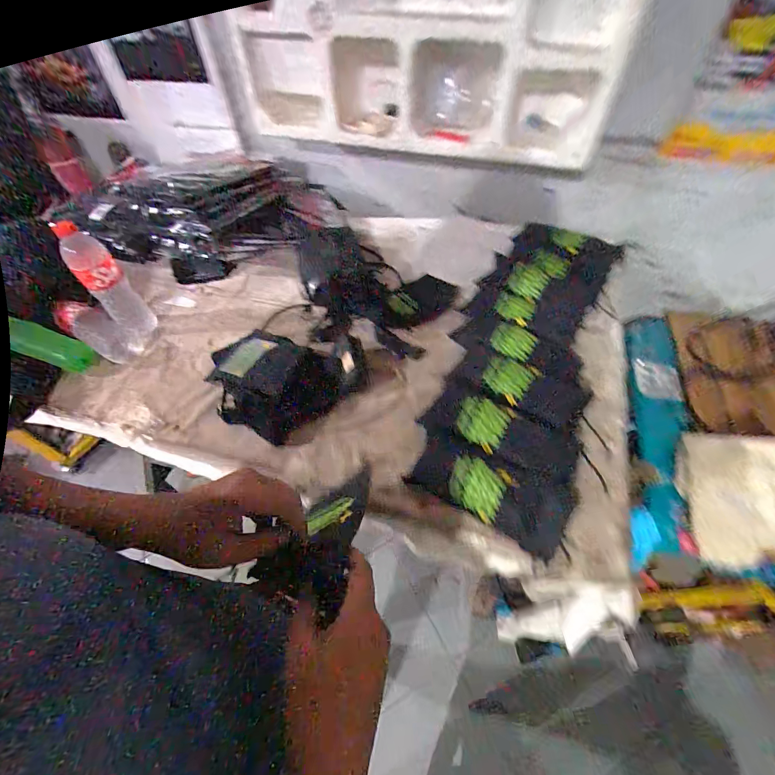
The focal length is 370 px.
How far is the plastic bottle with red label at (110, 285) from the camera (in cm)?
69.6
